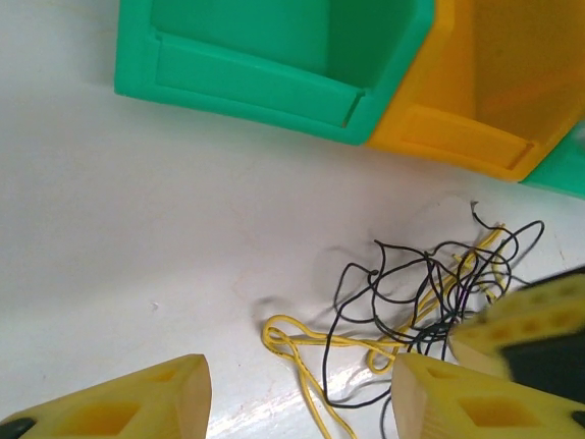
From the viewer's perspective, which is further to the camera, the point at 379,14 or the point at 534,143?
the point at 534,143

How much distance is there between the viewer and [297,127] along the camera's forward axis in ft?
0.636

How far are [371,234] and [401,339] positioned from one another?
0.214 feet

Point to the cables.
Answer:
(426, 298)

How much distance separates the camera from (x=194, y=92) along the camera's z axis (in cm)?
17.0

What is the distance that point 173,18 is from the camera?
20.0 cm

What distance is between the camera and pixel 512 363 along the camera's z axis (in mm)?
135

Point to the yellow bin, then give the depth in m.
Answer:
[518, 64], 0.258 m

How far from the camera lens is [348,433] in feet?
0.721

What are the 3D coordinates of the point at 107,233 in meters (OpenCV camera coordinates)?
(-0.084, 0.006, 0.180)

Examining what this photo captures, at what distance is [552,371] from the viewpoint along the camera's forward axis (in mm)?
126

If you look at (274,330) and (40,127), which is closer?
(40,127)

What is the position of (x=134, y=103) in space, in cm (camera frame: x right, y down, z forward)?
(-7.6, -5.5, 19.1)

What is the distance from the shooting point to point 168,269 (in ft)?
0.623

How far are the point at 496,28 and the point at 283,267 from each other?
0.224 m

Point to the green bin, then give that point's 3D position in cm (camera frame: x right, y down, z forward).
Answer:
(274, 43), at (-1.0, -9.8, 22.3)

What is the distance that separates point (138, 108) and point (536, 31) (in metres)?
0.242

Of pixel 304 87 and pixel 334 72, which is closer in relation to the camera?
pixel 304 87

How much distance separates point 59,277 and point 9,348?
0.108ft

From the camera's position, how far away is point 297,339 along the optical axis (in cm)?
21.1
